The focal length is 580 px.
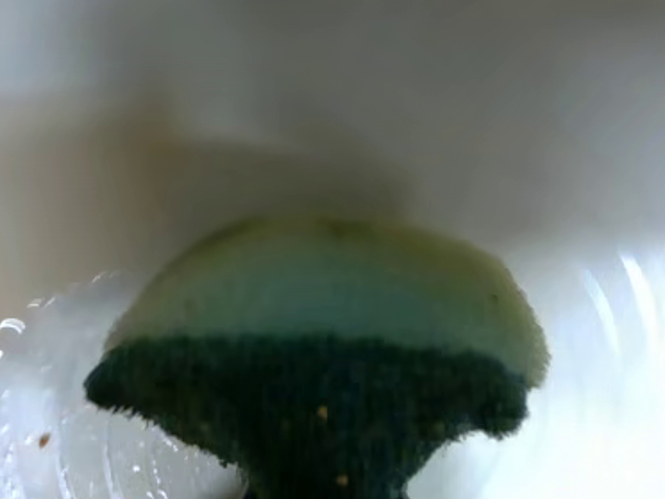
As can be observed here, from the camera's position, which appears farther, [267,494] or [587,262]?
[587,262]

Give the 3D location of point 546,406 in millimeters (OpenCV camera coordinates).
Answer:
(35, 26, 96)

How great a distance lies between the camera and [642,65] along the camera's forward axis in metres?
0.078

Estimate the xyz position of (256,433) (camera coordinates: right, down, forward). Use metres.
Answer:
(-0.009, 0.021, 0.067)

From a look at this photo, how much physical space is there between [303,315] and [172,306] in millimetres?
17

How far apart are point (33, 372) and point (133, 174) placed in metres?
0.033

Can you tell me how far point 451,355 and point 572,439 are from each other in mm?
43

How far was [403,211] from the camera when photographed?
0.080m

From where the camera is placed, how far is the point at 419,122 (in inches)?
3.00

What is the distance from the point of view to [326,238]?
0.076 m

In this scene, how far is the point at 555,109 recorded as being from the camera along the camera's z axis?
0.079 metres

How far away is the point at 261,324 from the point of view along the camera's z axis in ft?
0.233

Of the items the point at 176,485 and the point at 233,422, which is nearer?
the point at 233,422

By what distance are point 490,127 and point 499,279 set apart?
2.2cm

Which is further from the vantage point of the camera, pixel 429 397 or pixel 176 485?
pixel 176 485

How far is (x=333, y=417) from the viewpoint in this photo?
66 mm

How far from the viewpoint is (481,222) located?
0.083 m

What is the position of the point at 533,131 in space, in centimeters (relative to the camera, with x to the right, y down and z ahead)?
(2.7, -1.6, 7.9)

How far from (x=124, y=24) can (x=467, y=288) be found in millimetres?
54

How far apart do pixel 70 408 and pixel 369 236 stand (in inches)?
1.98

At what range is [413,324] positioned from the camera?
0.235ft
